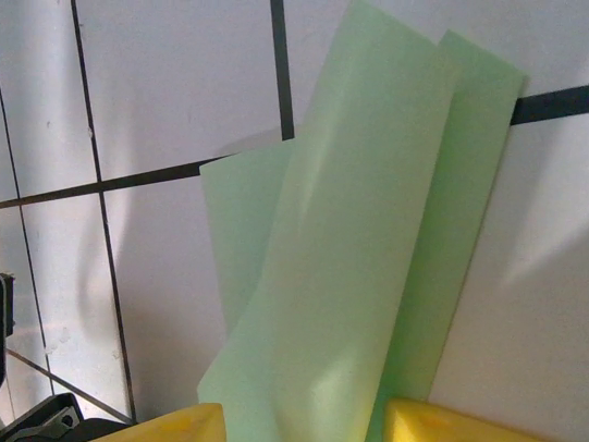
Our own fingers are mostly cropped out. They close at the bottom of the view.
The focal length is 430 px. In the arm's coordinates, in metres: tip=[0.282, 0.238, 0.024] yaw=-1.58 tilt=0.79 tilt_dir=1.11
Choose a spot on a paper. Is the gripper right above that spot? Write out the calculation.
Paper: pixel (358, 272)
Going straight down, the gripper lands at: (314, 417)
Gap right in the picture ~ 0.013 m
Gap up in the picture ~ 0.034 m
Picture right, in the arm's axes = (cos(yaw), sin(yaw)) = (cos(-1.58), sin(-1.58)) = (-0.009, -1.000)
Picture up, in the arm's axes = (-sin(yaw), cos(yaw)) = (1.000, -0.009)
Move = gap right * picture right + gap up * picture up = 0.013 * (-0.009, -1.000) + 0.034 * (1.000, -0.009) = (0.034, -0.013) m
Target = tip + move = (0.282, 0.238) + (0.034, -0.013) = (0.316, 0.225) m
Distance to move = sqrt(0.034**2 + (-0.013)**2) = 0.036 m
Lined up (within 0.02 m)? 0.036 >= 0.02, so no
